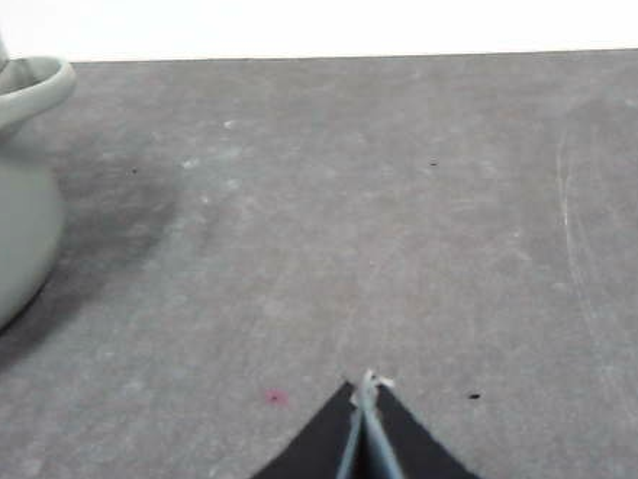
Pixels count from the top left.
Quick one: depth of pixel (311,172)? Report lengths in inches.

The estimated depth of pixel (311,172) from the camera is 19.1 in.

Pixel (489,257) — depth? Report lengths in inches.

The estimated depth of pixel (489,257) from the camera is 14.8 in.

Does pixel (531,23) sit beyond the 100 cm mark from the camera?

no

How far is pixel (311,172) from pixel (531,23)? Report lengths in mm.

The straight-line distance between pixel (311,172) and pixel (531,23) is 362 mm.

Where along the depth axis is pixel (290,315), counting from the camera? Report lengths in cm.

The depth of pixel (290,315) is 34.1 cm.

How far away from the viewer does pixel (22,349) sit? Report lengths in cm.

The range from the camera to pixel (22,349) is 33.2 cm.

